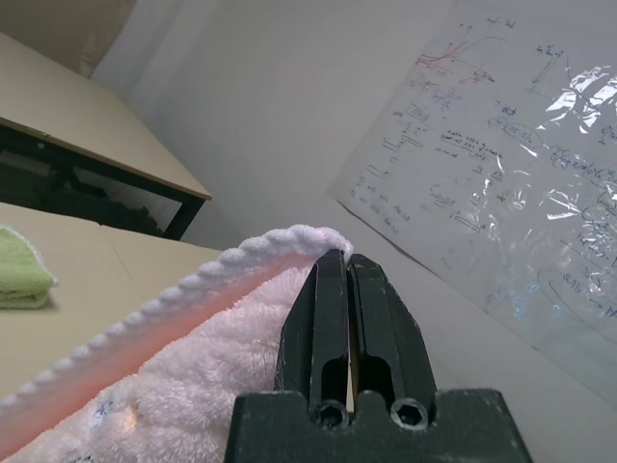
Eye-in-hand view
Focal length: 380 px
The z-distance from the camera to the spot at (453, 242) is 1.41 metres.
Comparing how far the spot at (235, 72) and the spot at (47, 314) are from the camera, the nearer is the spot at (47, 314).
From where the picture was taken, the spot at (184, 34) is about 2.60 metres away.
The depth at the spot at (46, 96) is 1.28 metres.
